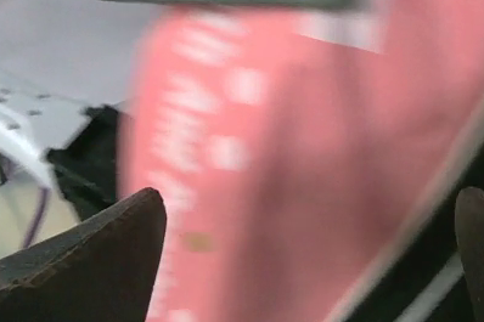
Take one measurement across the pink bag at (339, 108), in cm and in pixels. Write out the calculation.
Real size ≈ 10.5 cm
Opposite edges: (167, 16), (457, 172)
Size in pixels = √((457 - 167)² + (172 - 16)²) = 329 px
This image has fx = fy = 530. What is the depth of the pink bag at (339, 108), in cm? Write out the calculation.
Distance from the camera = focal length · real size / size in pixels = 530 · 10.5 / 329 = 16.9 cm
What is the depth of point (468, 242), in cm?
13.7
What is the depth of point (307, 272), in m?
0.181
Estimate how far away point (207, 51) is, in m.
0.168
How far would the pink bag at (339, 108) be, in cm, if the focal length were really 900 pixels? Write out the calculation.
Distance from the camera = focal length · real size / size in pixels = 900 · 10.5 / 329 = 28.7 cm
